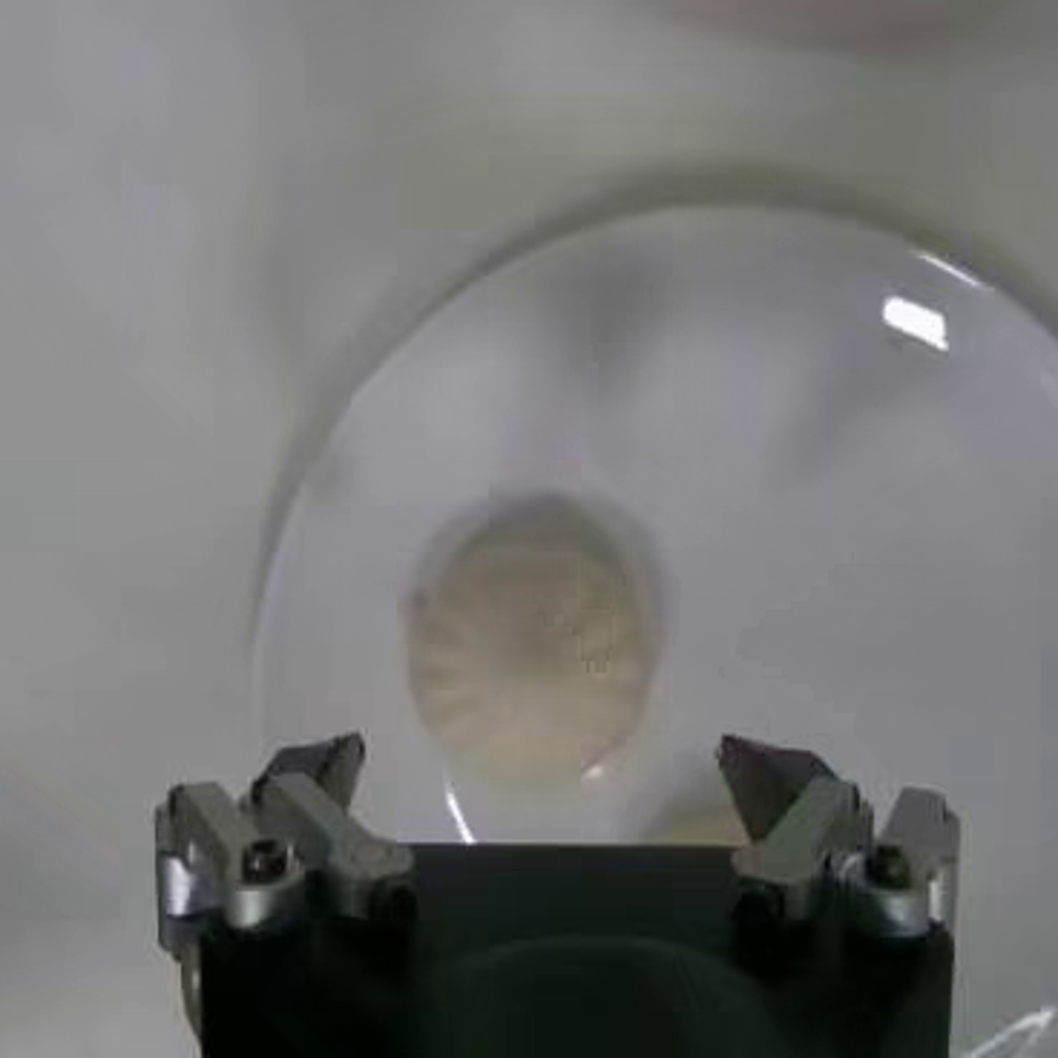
**Question:** For my lab report, what is the width of the baozi seen at (x=533, y=639)?
A. 0.083 metres
B. 0.176 metres
C. 0.039 metres
D. 0.375 metres
**Answer:** A

**Question:** How much distance separates the camera from the plate seen at (x=863, y=432)?
A. 0.324 metres
B. 0.214 metres
**Answer:** A

